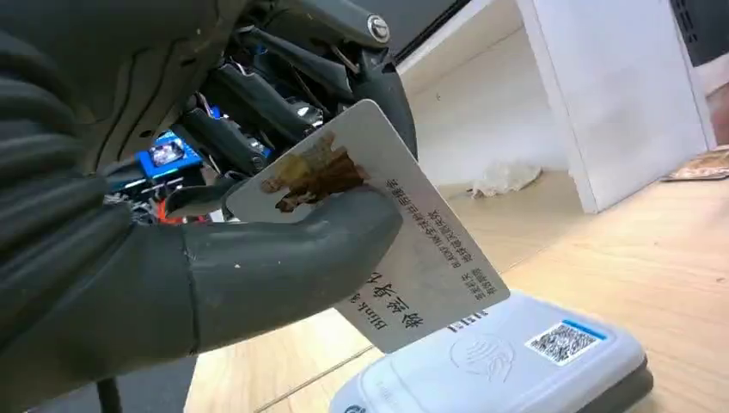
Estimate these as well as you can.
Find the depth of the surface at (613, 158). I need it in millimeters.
Measured from the camera, the surface at (613, 158) is 355 millimetres away.
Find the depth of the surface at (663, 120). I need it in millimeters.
The camera sees the surface at (663, 120) at a depth of 372 millimetres.
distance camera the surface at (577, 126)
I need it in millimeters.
The depth of the surface at (577, 126) is 342 millimetres.
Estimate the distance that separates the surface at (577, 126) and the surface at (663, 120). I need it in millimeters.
The estimated distance from the surface at (663, 120) to the surface at (577, 126) is 109 millimetres.
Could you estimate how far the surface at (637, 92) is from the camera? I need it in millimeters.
The image puts the surface at (637, 92) at a depth of 362 millimetres.
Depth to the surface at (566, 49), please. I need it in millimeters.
Measured from the camera, the surface at (566, 49) is 336 millimetres away.
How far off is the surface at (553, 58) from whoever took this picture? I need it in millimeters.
From the lens, the surface at (553, 58) is about 332 millimetres away.
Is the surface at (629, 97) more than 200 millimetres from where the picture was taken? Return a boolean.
True
